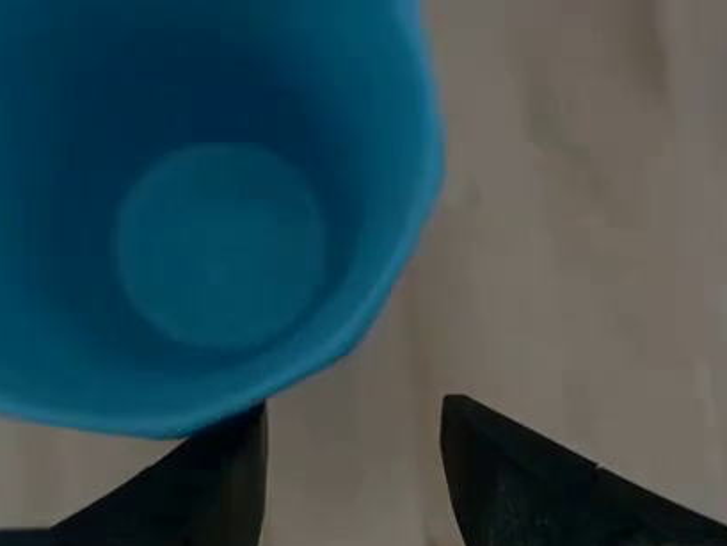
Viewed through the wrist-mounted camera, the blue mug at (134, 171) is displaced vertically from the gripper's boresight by 4 centimetres up.
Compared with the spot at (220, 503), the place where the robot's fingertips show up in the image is higher.
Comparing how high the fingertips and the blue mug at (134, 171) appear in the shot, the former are lower.
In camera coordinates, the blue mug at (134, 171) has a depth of 15 centimetres.
